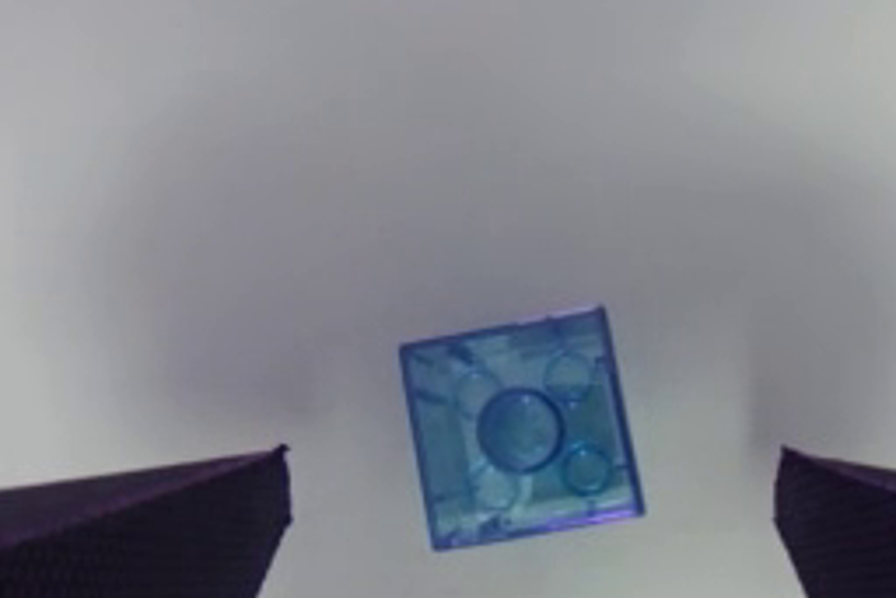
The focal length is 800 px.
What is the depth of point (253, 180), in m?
0.151
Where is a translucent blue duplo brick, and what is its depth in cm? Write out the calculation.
Position in the image: (523, 445)
Endpoints: (501, 325), (539, 532)
Span in pixels = √((539 - 501)² + (532 - 325)²) = 210 px
Actual span ≈ 3.1 cm
Distance from the camera = focal length · actual span / span in pixels = 800 · 3.1 / 210 = 11.8 cm
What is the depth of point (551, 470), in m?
0.115
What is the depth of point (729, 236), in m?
0.141
